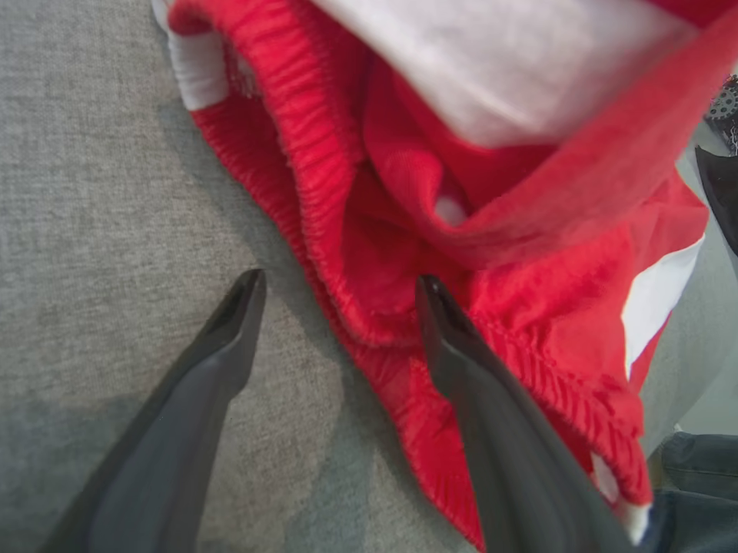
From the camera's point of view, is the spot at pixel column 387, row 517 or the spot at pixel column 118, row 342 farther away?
The spot at pixel column 387, row 517.
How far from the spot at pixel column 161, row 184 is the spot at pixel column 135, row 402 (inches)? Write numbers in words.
Two inches.
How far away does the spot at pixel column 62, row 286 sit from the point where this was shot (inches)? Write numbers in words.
Three inches.
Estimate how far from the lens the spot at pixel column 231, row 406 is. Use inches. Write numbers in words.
Four inches.
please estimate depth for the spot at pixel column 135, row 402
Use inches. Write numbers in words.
Three inches.
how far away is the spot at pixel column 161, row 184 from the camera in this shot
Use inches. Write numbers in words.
Four inches.
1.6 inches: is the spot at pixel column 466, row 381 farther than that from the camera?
Yep.
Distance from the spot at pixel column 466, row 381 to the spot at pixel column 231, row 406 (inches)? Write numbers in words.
Two inches.
